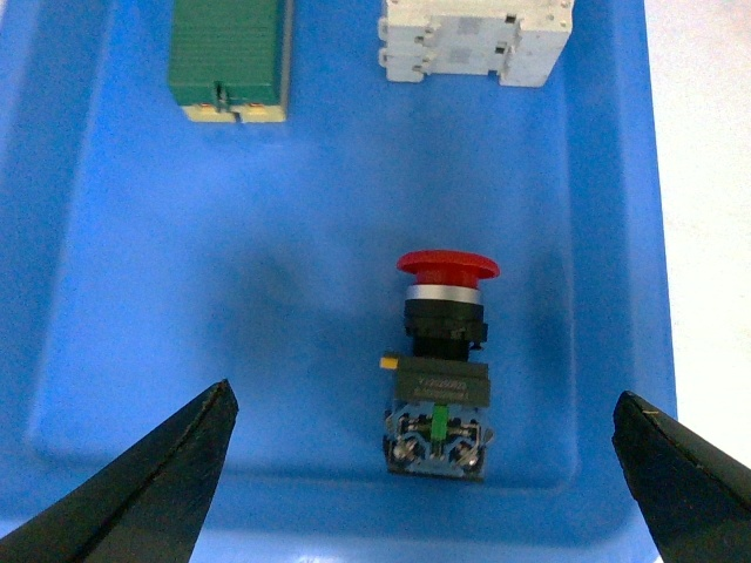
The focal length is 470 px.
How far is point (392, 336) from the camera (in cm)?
19.0
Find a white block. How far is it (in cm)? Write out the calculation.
Position in the image: (474, 42)
Opposite edges: (381, 43), (566, 43)
Apparent size = 566 - 381 = 185 px
Real size ≈ 7.5 cm
Depth = focal length * real size / apparent size = 470 * 7.5 / 185 = 19.1 cm
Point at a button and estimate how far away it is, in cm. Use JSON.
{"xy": [440, 353], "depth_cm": 15.8}
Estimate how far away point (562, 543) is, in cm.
14.9
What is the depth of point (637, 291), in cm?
16.8
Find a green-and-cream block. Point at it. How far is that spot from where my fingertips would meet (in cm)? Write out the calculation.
Where the fingertips would meet: pixel (416, 387), depth ≈ 10.2 cm
Green-and-cream block: pixel (229, 59), depth ≈ 18.4 cm
Ahead = object depth - fingertip depth = 18.4 - 10.2 = 8.2 cm
Right of the fingertips ≈ -6.7 cm
Down from the fingertips ≈ -11.2 cm
Straight-line distance = sqrt(ahead^2 + right^2 + down^2) = sqrt(8.2^2 + (-6.7)^2 + (-11.2)^2) = 15.4 cm
